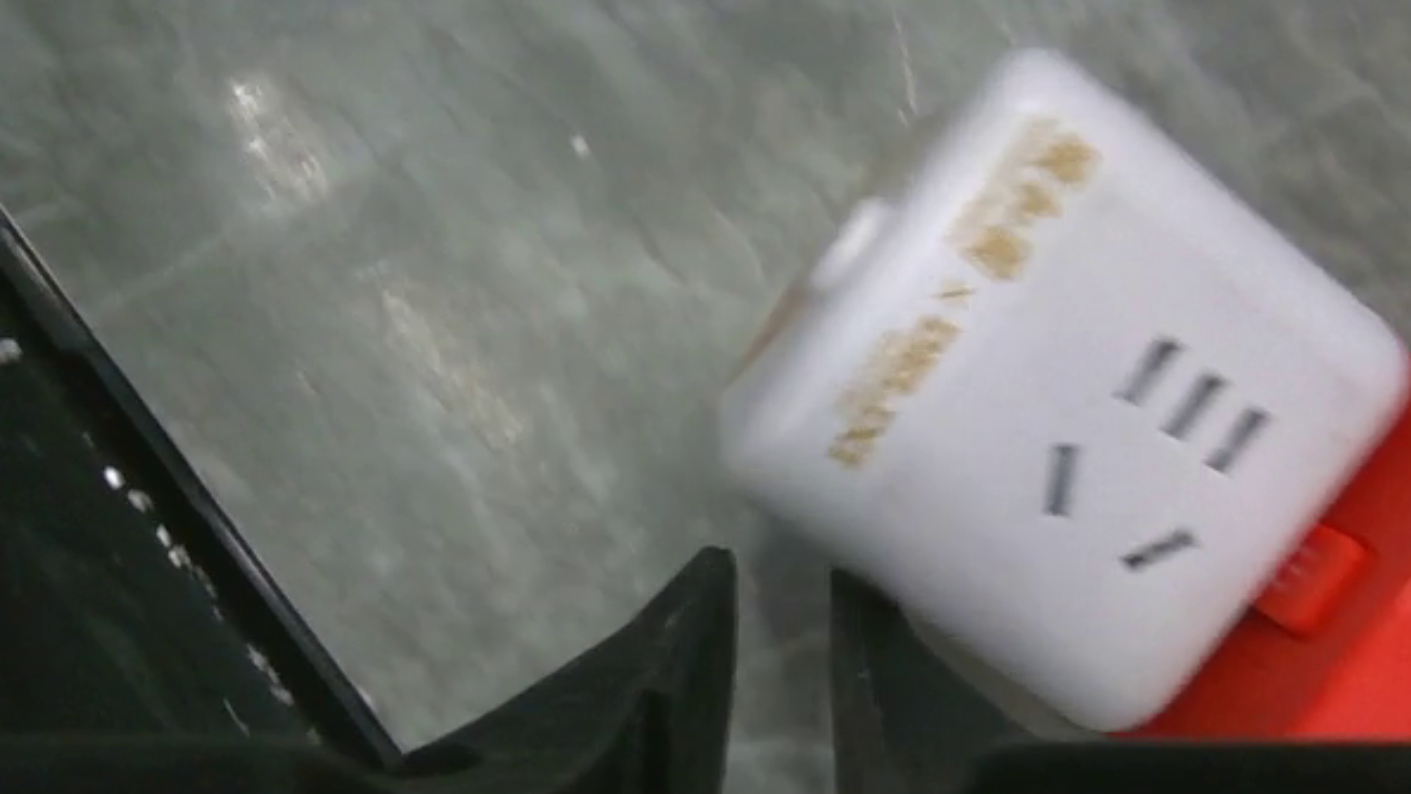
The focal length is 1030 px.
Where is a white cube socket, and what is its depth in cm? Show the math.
Location: (1063, 400)
Endpoints: (847, 229), (1279, 567)
Size in pixels = sqrt((1279 - 847)^2 + (567 - 229)^2) = 549 px
Physical size: about 5.8 cm
Depth = focal length * physical size / size in pixels = 1030 * 5.8 / 549 = 10.9 cm
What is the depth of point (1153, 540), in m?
0.11
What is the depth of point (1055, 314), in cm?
10.2
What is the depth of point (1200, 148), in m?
0.16
